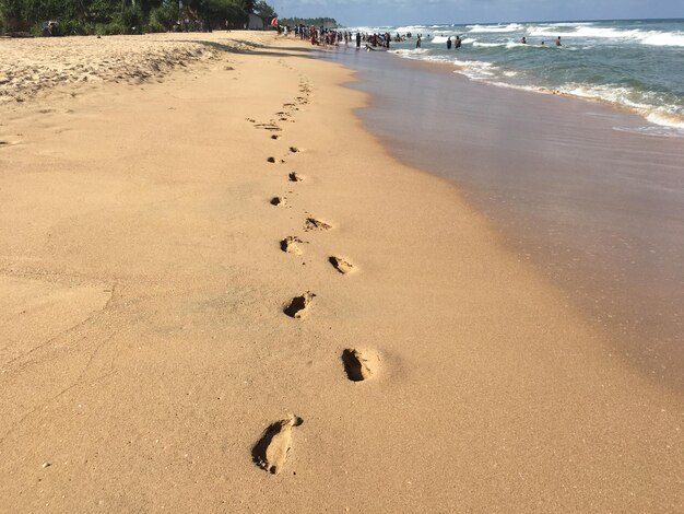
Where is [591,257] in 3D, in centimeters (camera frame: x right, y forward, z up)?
(170, 336, 0)

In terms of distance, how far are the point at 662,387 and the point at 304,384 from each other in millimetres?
1567

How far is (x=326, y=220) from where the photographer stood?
3.78m

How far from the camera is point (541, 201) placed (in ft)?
14.5

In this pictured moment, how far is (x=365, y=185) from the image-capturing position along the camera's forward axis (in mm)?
4703

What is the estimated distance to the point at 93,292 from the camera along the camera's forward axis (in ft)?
8.21

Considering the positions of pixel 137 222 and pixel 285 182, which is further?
pixel 285 182

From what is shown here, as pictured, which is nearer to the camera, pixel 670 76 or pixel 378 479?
pixel 378 479

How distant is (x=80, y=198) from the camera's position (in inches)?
142

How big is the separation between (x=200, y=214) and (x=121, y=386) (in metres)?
1.82

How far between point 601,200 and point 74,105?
656 cm

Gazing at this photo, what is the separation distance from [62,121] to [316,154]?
3.00 meters

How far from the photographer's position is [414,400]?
2002mm

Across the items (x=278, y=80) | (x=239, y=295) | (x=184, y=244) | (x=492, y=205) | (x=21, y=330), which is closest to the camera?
(x=21, y=330)

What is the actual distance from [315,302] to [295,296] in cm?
11

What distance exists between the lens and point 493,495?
1.61 meters

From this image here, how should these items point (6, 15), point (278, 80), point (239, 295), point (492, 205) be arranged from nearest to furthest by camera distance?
1. point (239, 295)
2. point (492, 205)
3. point (278, 80)
4. point (6, 15)

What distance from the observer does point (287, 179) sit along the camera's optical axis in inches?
182

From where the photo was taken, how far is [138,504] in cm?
148

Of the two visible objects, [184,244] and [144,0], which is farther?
[144,0]

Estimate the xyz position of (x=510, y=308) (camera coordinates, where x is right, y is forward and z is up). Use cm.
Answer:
(94, 277, -29)

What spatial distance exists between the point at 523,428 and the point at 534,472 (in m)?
0.21

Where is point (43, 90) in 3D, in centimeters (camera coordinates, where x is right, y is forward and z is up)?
(-431, 714, 240)
